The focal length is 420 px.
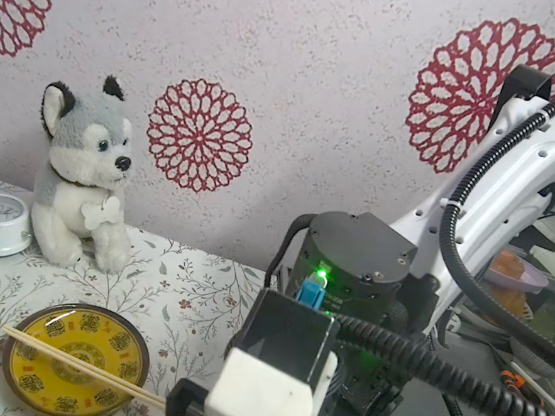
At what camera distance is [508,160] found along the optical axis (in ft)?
1.15

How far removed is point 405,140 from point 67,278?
1.754ft

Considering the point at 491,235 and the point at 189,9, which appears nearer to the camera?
the point at 491,235

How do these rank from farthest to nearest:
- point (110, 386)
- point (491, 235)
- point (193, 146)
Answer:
1. point (193, 146)
2. point (110, 386)
3. point (491, 235)

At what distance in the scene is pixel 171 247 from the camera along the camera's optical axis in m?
0.70

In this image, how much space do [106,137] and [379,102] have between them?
39.7cm

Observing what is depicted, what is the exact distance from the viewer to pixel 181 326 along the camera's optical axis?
55.7 cm

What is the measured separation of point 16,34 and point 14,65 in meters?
0.04

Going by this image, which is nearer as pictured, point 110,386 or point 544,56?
point 110,386

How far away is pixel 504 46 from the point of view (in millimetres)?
636

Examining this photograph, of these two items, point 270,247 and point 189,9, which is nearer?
point 189,9

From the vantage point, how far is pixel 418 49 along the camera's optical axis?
0.64 m

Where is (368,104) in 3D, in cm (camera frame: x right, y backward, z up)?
(13.0, -66.7, 14.1)

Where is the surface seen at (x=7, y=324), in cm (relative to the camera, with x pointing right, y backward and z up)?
(-31.3, -44.8, -12.6)

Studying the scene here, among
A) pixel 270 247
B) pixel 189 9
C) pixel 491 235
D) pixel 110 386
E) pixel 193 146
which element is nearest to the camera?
pixel 491 235

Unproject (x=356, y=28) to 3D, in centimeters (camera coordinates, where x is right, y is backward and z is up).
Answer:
(10.5, -62.8, 23.0)

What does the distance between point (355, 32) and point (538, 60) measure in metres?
0.25

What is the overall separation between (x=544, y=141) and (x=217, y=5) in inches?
17.67

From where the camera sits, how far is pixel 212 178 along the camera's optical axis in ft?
2.34

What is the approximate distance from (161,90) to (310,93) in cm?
22.8

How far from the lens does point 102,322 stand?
1.633 ft

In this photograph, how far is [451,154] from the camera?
69.6cm

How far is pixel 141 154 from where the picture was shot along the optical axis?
27.61 inches
